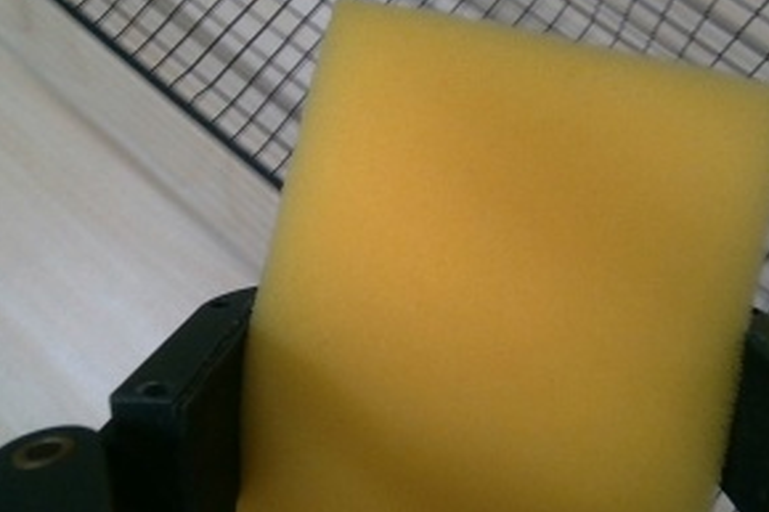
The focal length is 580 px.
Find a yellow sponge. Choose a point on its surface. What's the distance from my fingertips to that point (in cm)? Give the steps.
Where the fingertips would meet: at (460, 311), depth: about 11.2 cm
Yellow sponge: at (499, 319), depth: about 7.7 cm
Forward = object depth - fingertip depth = 7.7 - 11.2 = -3.5 cm
Right of the fingertips: about 0.2 cm
Down from the fingertips: about -0.1 cm
Total distance = sqrt(forward^2 + right^2 + down^2) = sqrt((-3.5)^2 + 0.2^2 + (-0.1)^2) = 3.5 cm
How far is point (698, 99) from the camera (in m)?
0.075
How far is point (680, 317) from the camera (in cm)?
7.6
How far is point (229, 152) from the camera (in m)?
0.253
